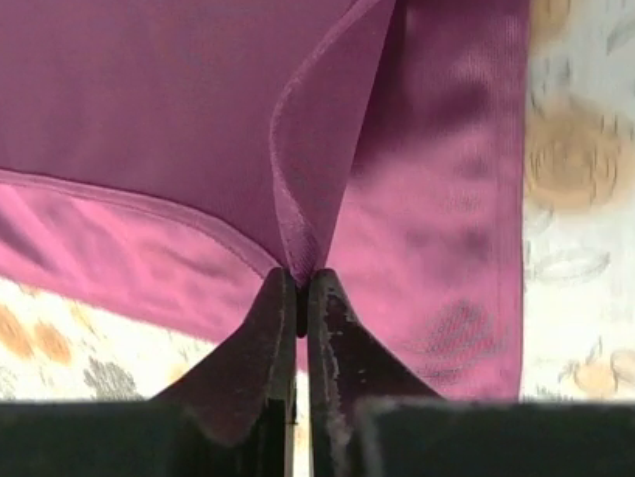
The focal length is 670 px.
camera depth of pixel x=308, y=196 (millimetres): 168
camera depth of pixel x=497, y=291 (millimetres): 196
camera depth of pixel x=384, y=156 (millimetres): 192
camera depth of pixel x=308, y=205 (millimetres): 167
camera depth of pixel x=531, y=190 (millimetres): 176
